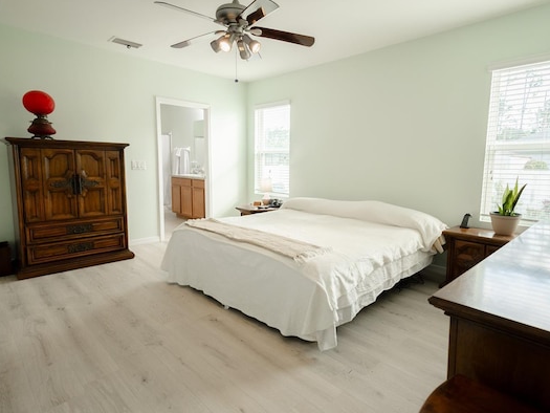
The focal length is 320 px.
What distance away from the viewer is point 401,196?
3665mm

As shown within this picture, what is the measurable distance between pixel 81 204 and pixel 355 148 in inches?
128

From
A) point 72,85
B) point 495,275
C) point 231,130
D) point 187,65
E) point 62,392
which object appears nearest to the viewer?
point 495,275

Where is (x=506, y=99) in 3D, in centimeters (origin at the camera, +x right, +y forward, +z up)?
(213, 289, 99)

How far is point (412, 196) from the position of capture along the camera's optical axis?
3577mm

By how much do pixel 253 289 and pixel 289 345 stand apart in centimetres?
47

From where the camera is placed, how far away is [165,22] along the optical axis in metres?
3.13

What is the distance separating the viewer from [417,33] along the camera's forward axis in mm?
3248

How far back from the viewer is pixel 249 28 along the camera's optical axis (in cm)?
241

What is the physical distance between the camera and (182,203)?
6.38 metres

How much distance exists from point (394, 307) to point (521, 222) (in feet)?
4.67

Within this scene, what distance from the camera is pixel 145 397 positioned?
172cm

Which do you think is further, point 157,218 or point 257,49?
point 157,218

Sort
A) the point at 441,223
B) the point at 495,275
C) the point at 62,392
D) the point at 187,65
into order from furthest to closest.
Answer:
1. the point at 187,65
2. the point at 441,223
3. the point at 62,392
4. the point at 495,275

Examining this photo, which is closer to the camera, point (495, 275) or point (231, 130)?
point (495, 275)

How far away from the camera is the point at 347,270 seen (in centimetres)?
217

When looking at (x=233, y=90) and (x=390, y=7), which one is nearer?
(x=390, y=7)

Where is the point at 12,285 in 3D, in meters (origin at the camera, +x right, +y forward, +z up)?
(-2.49, 3.15, -0.75)

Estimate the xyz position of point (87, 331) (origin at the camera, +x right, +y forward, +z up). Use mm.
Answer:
(-1323, 2336, -883)

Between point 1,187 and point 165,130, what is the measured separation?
13.4ft

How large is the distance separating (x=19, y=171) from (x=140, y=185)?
1.46 metres

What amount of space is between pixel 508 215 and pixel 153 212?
13.8 feet

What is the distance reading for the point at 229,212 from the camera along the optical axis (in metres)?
5.60
